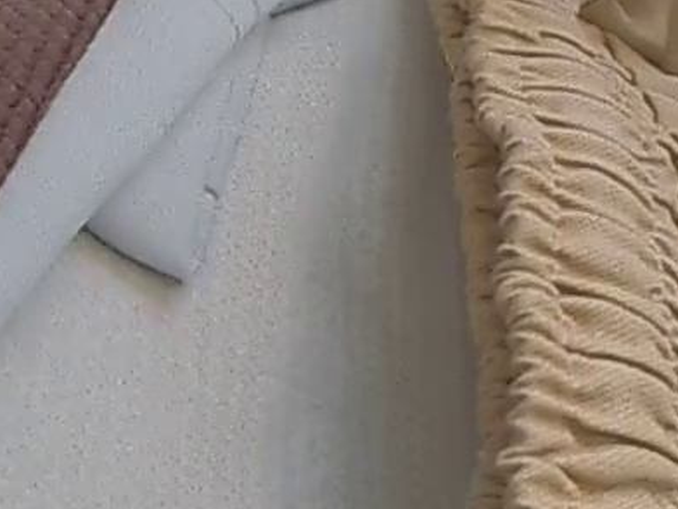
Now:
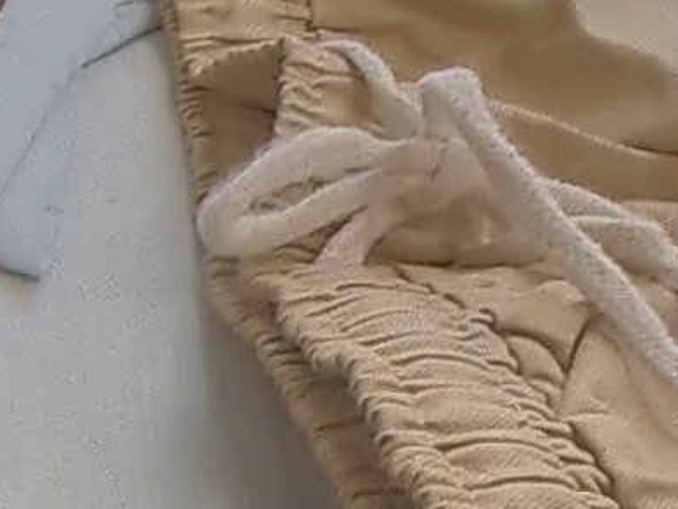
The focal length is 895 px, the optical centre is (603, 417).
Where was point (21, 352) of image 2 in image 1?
[144, 383]
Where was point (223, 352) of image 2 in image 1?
[414, 412]
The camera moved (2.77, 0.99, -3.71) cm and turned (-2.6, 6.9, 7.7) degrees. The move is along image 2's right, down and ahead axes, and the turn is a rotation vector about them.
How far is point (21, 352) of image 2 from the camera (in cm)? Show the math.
Same point in image 1: (144, 383)
Lens distortion: too large to triangulate
Depth ≈ 12.4 cm
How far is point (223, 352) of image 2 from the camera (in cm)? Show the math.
Same point in image 1: (414, 412)
Lens distortion: too large to triangulate
Depth ≈ 15.0 cm
